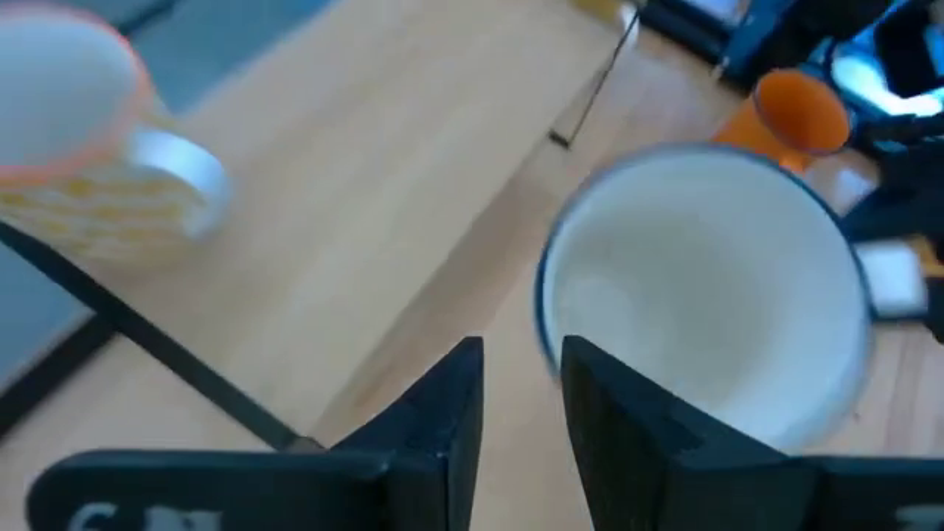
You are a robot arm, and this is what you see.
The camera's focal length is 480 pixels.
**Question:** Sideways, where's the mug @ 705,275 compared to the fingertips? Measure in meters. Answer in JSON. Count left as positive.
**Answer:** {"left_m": -0.054}

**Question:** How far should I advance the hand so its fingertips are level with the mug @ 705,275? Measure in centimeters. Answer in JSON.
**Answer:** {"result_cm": 2.9}

